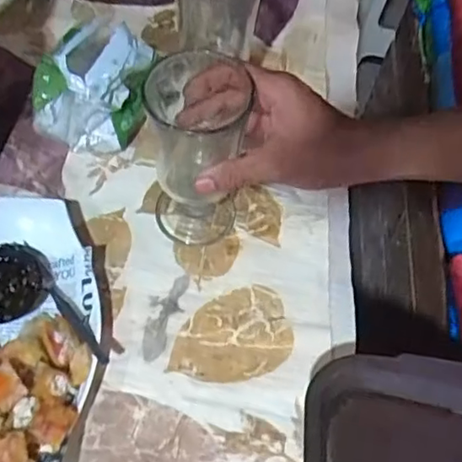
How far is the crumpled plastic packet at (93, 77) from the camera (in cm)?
50.9
